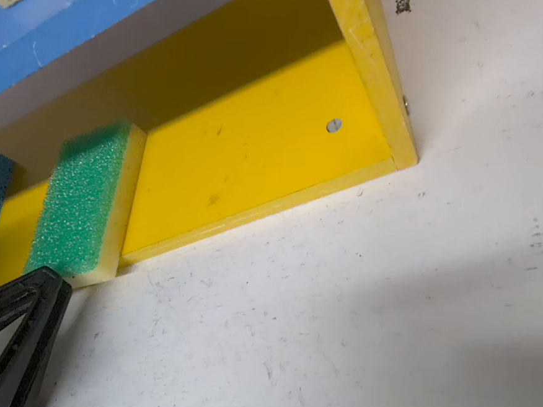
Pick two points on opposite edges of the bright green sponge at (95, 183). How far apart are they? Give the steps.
Real size ≈ 11.2 cm
Edge pixels: (68, 280), (112, 125)
Apparent size = √((112 − 68)² + (280 − 125)²) = 161 px
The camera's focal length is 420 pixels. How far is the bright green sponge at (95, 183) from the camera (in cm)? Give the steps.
Depth = focal length × real size / apparent size = 420 × 11.2 / 161 = 29.2 cm
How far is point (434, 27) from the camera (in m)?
0.265
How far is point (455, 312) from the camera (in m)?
0.197
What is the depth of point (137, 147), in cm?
31.5
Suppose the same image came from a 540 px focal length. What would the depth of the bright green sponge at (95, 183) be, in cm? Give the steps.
Depth = focal length × real size / apparent size = 540 × 11.2 / 161 = 37.6 cm
